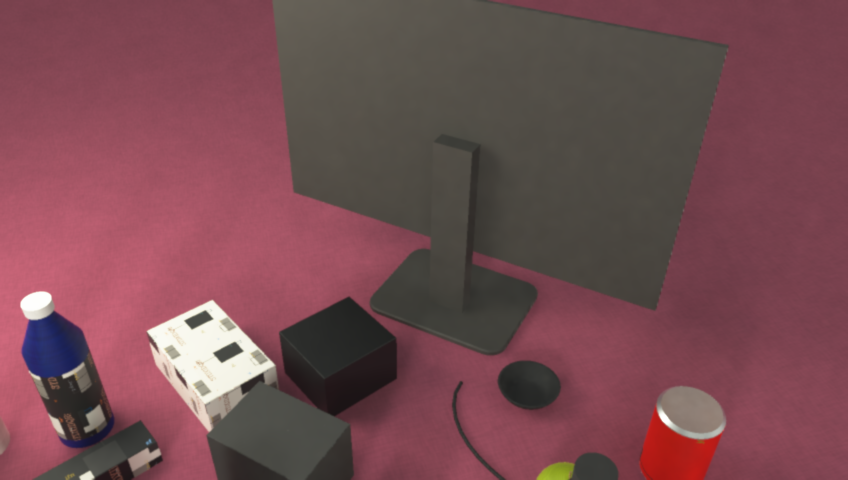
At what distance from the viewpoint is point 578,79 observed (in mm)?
816

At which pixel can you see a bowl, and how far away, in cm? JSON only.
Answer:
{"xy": [529, 384], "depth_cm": 96.5}

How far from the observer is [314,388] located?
911 mm

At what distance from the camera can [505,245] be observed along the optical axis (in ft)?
3.263

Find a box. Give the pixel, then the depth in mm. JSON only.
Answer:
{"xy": [339, 356], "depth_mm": 901}

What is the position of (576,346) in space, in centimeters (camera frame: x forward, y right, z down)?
(102.9, 21.6, 15.1)

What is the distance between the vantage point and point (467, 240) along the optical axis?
3.251 ft

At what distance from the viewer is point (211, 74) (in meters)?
1.752

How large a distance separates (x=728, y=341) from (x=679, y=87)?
44.5 cm

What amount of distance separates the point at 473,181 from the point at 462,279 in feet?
0.522

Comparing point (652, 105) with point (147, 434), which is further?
point (147, 434)

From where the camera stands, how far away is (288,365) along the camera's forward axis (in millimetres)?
956

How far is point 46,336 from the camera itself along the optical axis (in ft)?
2.583

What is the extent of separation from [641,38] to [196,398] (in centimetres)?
65.6

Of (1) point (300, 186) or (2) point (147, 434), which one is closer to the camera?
(2) point (147, 434)

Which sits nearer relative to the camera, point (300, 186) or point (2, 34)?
point (300, 186)

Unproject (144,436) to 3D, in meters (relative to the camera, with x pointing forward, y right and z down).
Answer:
(0.850, -0.327, 0.230)

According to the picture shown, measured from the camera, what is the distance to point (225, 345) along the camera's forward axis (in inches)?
36.70

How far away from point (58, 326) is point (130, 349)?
0.225 meters
